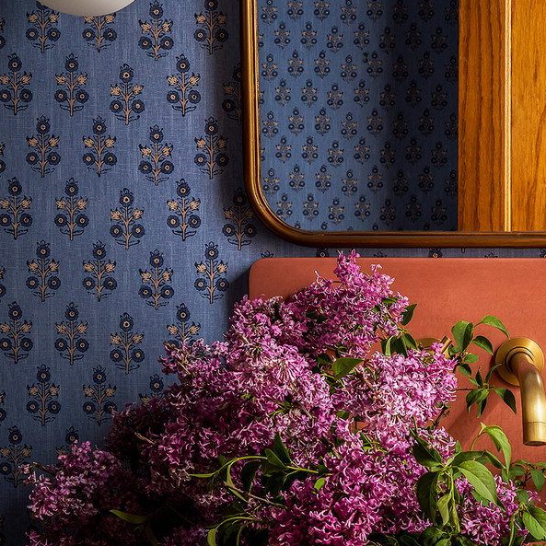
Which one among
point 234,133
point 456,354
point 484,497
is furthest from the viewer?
point 234,133

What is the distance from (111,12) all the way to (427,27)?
0.38 m

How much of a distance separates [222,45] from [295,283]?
318mm

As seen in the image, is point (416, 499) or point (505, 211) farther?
point (505, 211)

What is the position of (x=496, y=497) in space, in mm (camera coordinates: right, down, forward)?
(201, 201, 680)

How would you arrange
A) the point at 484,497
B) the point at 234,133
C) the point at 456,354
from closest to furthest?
the point at 484,497
the point at 456,354
the point at 234,133

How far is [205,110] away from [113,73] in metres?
0.13

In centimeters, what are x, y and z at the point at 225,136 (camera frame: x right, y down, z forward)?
(-6, -18, 97)

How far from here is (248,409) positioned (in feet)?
2.27

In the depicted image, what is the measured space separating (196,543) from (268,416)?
0.15 meters

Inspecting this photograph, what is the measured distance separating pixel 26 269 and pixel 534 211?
66 centimetres

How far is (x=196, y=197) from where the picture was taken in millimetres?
983

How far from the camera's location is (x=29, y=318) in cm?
103

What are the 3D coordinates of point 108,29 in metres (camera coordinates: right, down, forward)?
(-0.21, -0.32, 0.98)

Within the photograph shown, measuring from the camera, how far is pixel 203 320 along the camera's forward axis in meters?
1.00

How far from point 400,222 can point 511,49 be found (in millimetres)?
257

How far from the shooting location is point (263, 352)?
68cm

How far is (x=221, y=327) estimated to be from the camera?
1.00 metres

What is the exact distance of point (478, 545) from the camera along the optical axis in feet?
2.18

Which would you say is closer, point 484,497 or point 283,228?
point 484,497

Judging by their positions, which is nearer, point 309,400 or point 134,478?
point 309,400

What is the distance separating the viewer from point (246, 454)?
69cm

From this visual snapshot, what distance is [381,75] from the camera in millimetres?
914
